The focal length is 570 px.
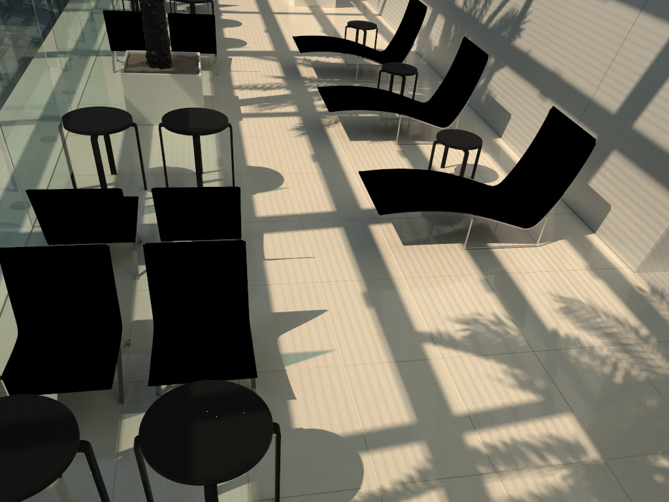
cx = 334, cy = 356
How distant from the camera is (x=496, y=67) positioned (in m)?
8.60

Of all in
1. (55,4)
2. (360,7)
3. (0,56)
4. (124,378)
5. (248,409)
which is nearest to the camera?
(248,409)

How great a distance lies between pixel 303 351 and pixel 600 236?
152 inches

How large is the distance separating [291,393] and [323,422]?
36 cm

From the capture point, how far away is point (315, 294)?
5.15m

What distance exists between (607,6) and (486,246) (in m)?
3.28

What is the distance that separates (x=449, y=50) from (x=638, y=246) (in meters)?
6.09

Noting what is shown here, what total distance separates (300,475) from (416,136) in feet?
19.8

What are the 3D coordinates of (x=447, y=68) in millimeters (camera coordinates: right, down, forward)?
(1999, -5090, 10046)

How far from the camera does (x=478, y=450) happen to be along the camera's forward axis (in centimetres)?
396

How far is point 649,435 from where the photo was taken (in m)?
4.20

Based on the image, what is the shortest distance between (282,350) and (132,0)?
331 inches

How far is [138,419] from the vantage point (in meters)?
3.94

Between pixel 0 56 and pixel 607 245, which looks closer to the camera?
pixel 0 56

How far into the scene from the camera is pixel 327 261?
5.57 meters

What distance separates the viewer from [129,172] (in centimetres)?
661

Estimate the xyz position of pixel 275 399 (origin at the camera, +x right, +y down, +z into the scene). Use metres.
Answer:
(-0.43, 0.31, 4.17)

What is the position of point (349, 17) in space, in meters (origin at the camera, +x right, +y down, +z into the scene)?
(0.35, -7.75, 13.02)

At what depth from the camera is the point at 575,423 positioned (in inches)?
167

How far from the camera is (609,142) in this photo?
6325 millimetres

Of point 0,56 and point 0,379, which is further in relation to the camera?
point 0,56

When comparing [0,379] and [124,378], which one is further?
[124,378]

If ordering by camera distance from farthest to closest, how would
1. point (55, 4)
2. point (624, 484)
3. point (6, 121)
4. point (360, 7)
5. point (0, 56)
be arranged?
point (360, 7) → point (55, 4) → point (6, 121) → point (0, 56) → point (624, 484)
